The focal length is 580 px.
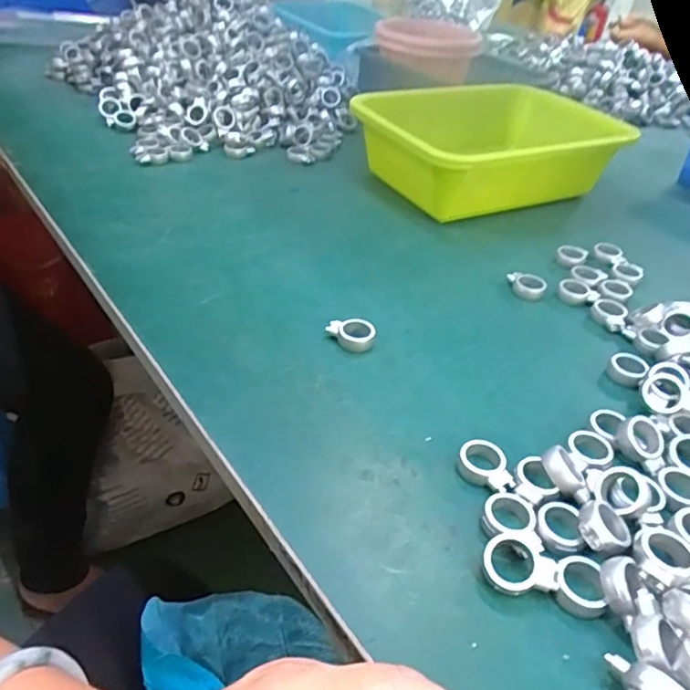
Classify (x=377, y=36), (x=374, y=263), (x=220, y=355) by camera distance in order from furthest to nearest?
(x=377, y=36), (x=374, y=263), (x=220, y=355)

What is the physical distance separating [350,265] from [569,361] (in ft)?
0.623

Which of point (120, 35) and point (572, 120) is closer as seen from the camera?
point (572, 120)

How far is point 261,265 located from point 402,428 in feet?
0.684

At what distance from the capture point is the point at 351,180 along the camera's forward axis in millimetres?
645

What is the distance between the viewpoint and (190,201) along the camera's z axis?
556 millimetres

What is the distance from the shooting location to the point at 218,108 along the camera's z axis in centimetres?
68.0

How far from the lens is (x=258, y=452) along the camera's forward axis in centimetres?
32.2

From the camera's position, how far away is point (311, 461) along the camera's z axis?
31.7 cm

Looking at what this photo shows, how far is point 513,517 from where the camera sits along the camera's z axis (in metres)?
0.300

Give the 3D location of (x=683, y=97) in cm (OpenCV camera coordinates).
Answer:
(52.3, -38.3, 89.4)

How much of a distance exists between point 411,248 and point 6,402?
0.604 meters

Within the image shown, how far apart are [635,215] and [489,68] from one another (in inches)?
13.54

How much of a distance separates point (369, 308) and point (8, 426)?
0.665m

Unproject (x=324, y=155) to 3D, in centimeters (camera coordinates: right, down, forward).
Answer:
(-2.4, -22.2, 67.9)

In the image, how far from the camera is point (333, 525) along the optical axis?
0.287m

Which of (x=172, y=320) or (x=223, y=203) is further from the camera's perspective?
(x=223, y=203)

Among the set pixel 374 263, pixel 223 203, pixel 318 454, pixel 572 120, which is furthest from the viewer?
pixel 572 120

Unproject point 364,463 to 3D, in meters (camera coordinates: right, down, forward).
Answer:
(0.011, 0.065, 0.319)

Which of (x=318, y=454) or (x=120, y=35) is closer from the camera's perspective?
(x=318, y=454)

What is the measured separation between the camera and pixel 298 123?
714mm

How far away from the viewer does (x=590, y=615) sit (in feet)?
0.856

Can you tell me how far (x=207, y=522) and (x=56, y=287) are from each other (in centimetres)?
50.7
